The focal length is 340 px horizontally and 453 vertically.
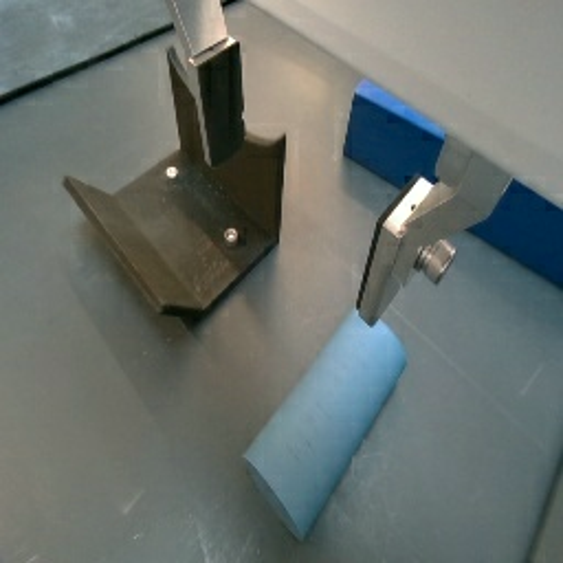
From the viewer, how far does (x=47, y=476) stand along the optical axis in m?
0.19

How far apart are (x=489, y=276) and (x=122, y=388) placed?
0.904 feet

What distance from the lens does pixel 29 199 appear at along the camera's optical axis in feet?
0.93

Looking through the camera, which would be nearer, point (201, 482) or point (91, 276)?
point (201, 482)

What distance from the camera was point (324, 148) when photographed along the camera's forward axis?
334 millimetres

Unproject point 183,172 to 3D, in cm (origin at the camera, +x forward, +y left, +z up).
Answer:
(29.6, 7.9, 7.0)

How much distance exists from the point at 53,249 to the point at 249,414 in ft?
0.59

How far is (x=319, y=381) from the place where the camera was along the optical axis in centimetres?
19.2

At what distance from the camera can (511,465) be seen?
0.20m

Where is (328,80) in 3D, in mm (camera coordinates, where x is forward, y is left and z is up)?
(394, -62, 174)

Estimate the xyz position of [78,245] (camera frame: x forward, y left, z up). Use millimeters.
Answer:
(264, 152, 21)

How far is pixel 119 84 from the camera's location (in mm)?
369

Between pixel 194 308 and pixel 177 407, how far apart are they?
48 mm

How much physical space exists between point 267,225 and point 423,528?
178mm

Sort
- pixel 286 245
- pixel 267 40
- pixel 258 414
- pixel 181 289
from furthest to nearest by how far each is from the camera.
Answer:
pixel 267 40 > pixel 286 245 > pixel 181 289 > pixel 258 414

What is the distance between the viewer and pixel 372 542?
0.590ft

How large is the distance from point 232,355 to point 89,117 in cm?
25.0

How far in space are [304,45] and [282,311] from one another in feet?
1.00

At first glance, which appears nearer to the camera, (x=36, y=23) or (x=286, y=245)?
(x=286, y=245)

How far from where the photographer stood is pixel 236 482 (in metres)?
0.19

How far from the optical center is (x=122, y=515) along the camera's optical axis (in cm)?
18.0

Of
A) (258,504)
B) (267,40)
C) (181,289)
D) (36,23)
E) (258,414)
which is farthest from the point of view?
(267,40)

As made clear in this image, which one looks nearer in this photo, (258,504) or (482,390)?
(258,504)
